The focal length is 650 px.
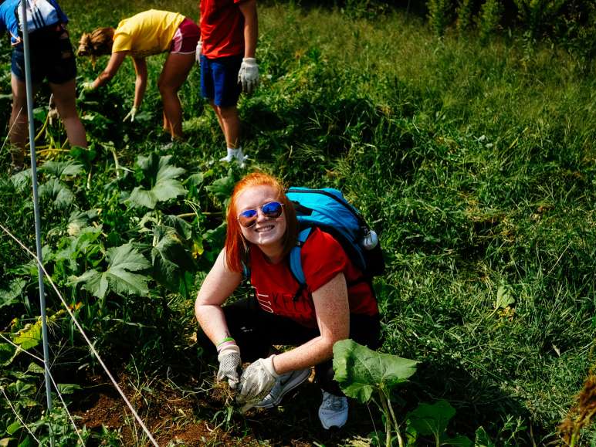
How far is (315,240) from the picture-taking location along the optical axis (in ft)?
7.40

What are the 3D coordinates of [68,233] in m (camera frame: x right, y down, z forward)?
(-1.15, 0.05, 3.20)

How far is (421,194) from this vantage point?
3.89 m

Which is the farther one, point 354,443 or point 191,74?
point 191,74

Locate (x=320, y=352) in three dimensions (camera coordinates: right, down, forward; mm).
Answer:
(78, 460, 2313)

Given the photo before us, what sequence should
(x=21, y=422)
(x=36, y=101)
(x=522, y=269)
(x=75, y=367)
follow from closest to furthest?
1. (x=21, y=422)
2. (x=75, y=367)
3. (x=522, y=269)
4. (x=36, y=101)

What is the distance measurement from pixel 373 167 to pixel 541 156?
3.29 ft

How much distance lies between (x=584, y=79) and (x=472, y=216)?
186cm

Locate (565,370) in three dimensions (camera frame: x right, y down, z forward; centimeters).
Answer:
(115, 63, 282)

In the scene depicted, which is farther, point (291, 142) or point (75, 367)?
point (291, 142)

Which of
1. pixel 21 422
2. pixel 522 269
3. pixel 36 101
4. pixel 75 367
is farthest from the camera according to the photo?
pixel 36 101

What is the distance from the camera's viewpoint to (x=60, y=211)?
132 inches

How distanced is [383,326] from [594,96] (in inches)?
101

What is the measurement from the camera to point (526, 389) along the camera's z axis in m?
2.76

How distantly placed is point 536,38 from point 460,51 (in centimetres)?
69

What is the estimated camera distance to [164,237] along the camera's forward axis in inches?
117

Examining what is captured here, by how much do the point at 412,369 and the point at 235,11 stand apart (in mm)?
2825

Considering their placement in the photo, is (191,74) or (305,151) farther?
(191,74)

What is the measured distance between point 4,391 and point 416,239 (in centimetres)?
221

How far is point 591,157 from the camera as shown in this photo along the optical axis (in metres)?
3.99

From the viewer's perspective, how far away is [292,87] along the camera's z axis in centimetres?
499

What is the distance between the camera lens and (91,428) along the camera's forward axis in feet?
8.23

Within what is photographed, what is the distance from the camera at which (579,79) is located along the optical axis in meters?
4.72
